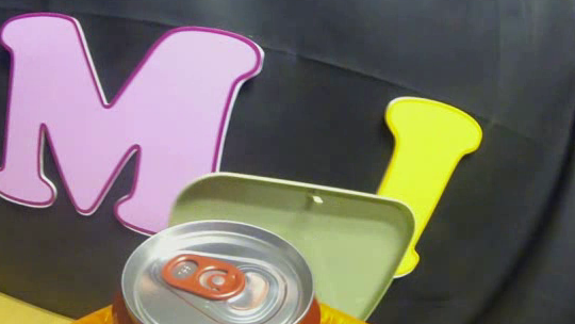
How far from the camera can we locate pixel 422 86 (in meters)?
0.407

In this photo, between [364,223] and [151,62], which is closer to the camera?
[364,223]

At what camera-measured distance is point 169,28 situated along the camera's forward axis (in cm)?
35.1

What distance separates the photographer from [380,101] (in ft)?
1.331

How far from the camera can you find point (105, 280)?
17.65 inches

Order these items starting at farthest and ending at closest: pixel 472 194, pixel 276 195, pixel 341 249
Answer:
pixel 472 194 > pixel 341 249 > pixel 276 195

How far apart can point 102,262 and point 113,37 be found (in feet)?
1.193

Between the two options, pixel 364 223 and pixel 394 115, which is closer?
pixel 364 223

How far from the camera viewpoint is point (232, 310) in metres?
0.087

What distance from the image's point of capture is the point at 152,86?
0.364m

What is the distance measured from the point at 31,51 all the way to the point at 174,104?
21.4 centimetres

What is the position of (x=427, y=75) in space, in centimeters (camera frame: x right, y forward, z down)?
(18.7, 40.4, -12.3)

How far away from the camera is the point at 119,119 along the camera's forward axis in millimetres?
368

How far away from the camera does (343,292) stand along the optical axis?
25.6 cm

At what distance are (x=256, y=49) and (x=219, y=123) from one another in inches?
4.18

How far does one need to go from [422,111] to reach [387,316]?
0.387 meters

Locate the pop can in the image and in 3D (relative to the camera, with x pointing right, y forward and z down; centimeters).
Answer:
(216, 317), at (-1.8, 8.4, 4.9)

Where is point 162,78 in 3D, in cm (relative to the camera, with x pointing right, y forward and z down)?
(-14.1, 36.3, -11.1)
